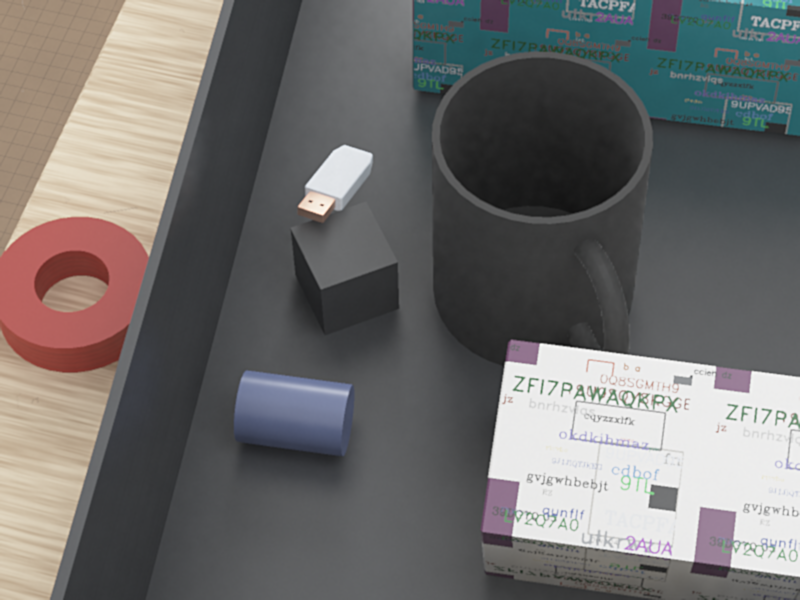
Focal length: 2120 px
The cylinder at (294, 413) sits 847 mm from the camera.
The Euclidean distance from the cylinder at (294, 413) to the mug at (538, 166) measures 157 mm.
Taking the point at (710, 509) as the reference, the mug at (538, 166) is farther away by 142 mm.
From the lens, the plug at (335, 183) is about 897 mm away.
